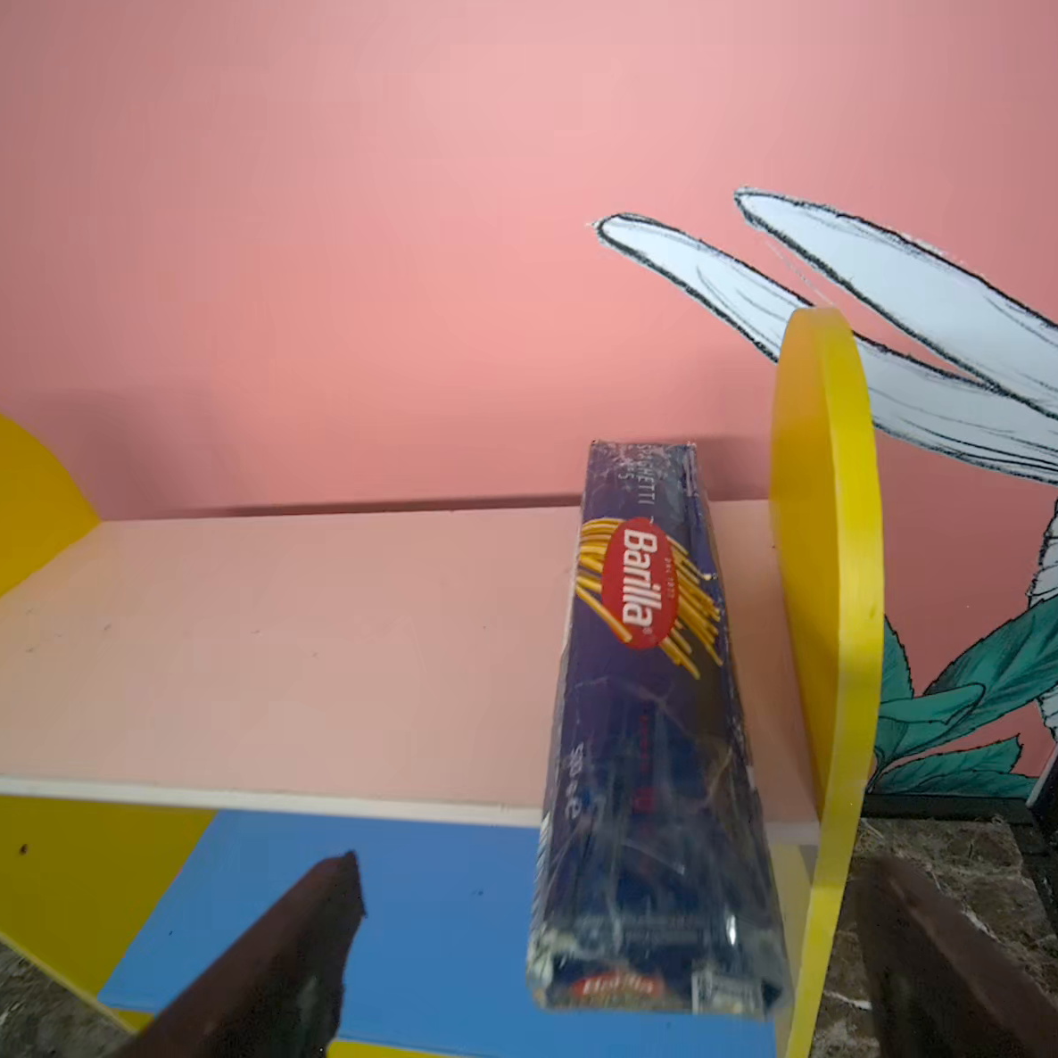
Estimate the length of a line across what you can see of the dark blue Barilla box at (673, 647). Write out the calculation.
Physical size ≈ 25.4 cm
Opposite edges: (655, 1011), (684, 445)
Size in the image = √((684 − 655)² + (1011 − 445)²) = 567 px
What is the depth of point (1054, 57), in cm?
32.8
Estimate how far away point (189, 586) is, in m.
0.364
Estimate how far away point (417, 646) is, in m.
0.300
